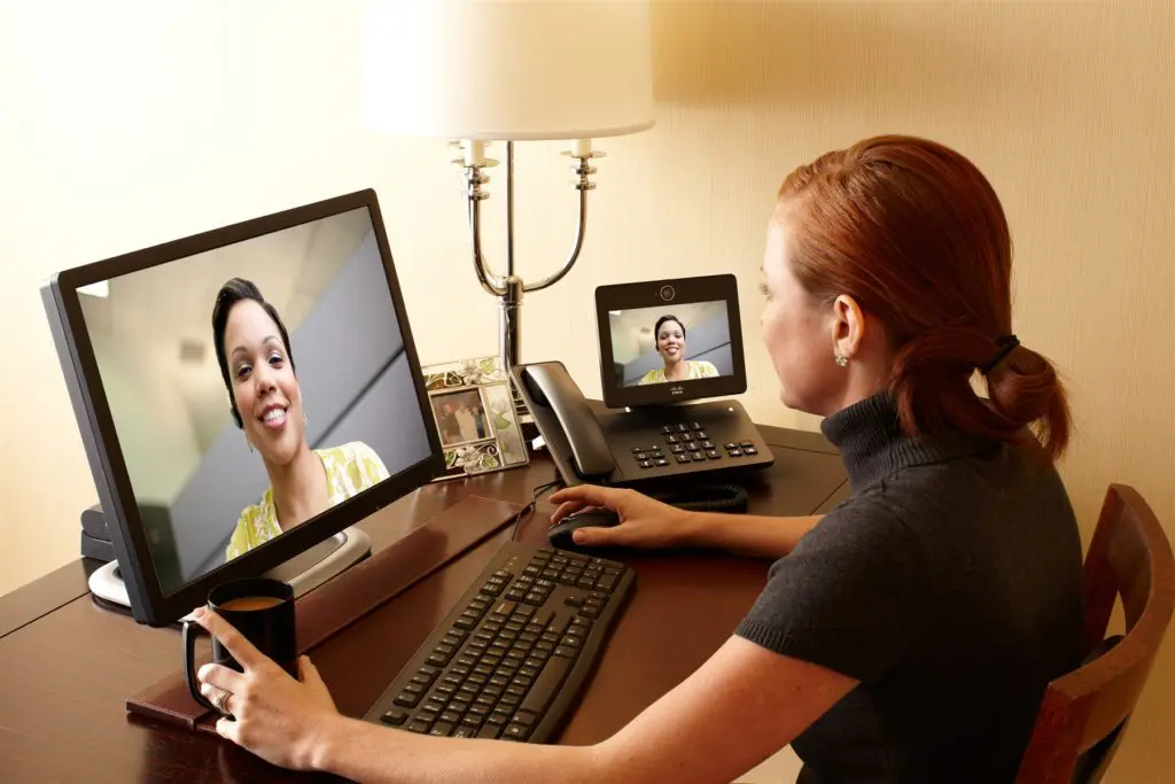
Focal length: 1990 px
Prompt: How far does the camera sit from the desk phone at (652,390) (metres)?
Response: 2.45

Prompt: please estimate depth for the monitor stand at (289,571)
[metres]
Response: 2.12

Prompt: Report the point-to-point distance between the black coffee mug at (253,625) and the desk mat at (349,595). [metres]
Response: 0.27

